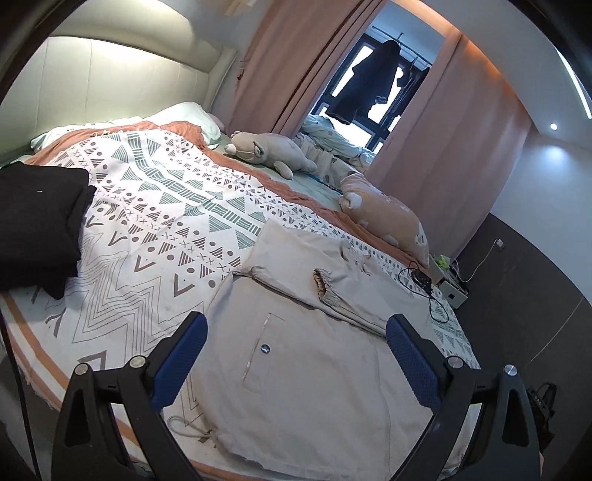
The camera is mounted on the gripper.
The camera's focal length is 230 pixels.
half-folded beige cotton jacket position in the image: (311, 374)
